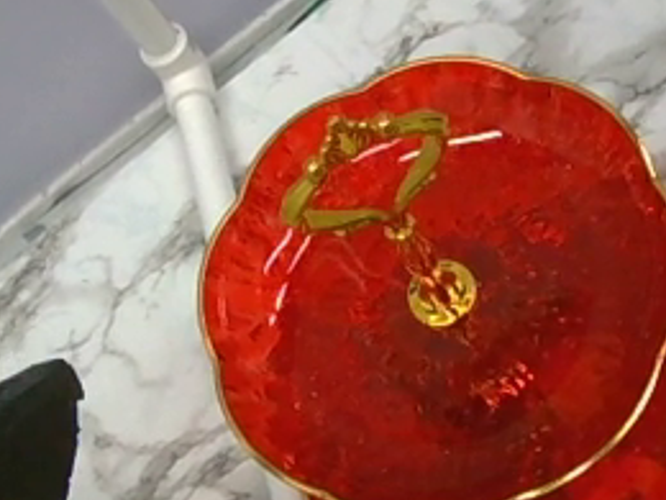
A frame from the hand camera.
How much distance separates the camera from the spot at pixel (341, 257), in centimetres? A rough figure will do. 35
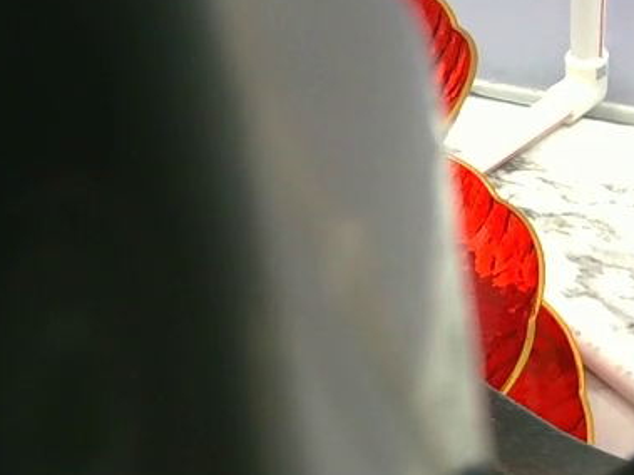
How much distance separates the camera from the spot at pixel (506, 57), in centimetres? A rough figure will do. 60
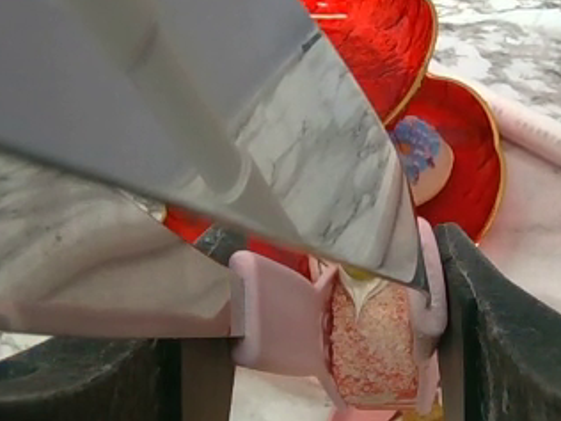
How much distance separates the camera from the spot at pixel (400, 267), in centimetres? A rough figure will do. 11
